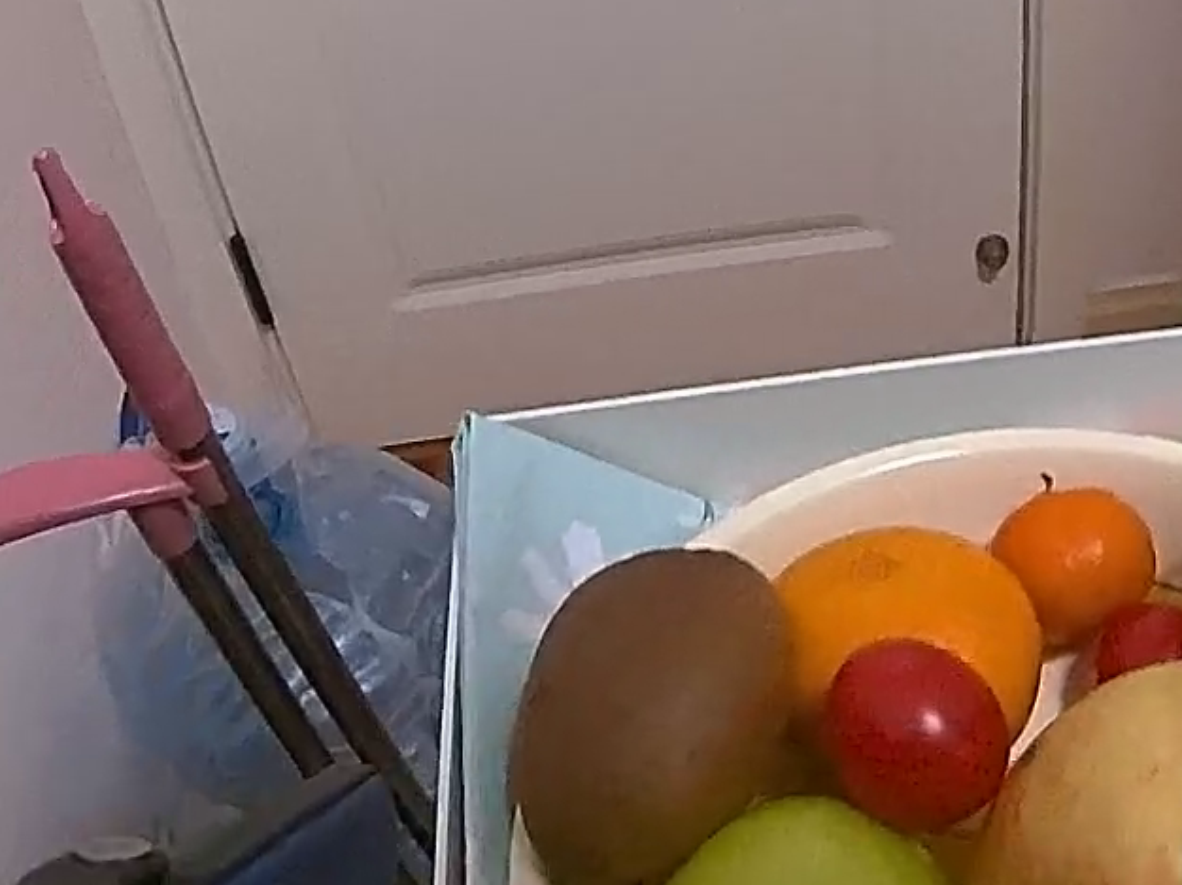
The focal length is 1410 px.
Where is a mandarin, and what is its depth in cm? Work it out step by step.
Position in the image: (1073, 553)
Edges: (1042, 492), (1115, 614)
Size in pixels = √((1115 − 1042)² + (614 − 492)²) = 142 px
True size ≈ 3.0 cm
Distance = focal length × true size ÷ size in pixels = 1410 × 3.0 ÷ 142 = 29.8 cm
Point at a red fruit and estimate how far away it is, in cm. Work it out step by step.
Position in the image: (918, 727)
Edges: (849, 799), (976, 672)
Size in pixels = √((976 − 849)² + (799 − 672)²) = 180 px
True size ≈ 3.0 cm
Distance = focal length × true size ÷ size in pixels = 1410 × 3.0 ÷ 180 = 23.5 cm
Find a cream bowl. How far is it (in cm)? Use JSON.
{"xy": [928, 455], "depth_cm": 31.2}
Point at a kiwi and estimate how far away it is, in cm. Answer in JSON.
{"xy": [656, 738], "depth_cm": 23.0}
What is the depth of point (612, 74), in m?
1.21
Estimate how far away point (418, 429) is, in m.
1.47
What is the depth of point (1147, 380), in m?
0.34
